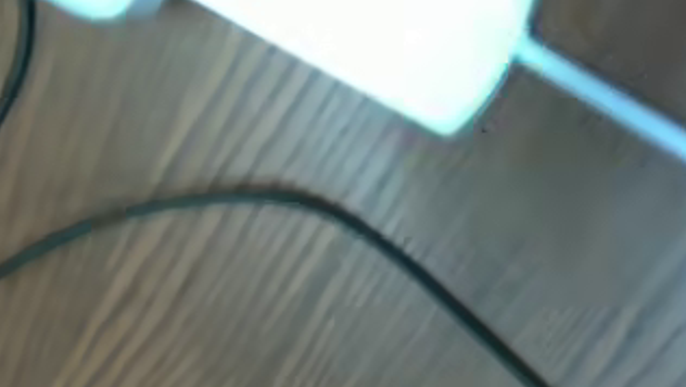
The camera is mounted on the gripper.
depth of point <426, 261>
Tell me briefly. Point <426, 261> has a depth from the camera of 25.7cm.
Which has the larger distance to the camera, point <684, 105> or point <9, 111>? Tell me briefly. Between point <9, 111> and point <684, 105>, the one that lies farther from the camera is point <9, 111>.
How far does the camera sit from point <246, 227>? Tell me briefly. The range from the camera to point <246, 227> is 26.5cm.
What's the z-distance of point <255, 196> from the camera? Tell me briefly. The depth of point <255, 196> is 26.0cm.
Judging from the image, how far is point <255, 196> from point <77, 359>? Tell me briefly. Point <255, 196> and point <77, 359> are 11.3cm apart.
which one is more distant point <77, 359> or point <335, 161>
Tell me briefly. Given point <77, 359> and point <335, 161>, the farther one from the lens is point <77, 359>.
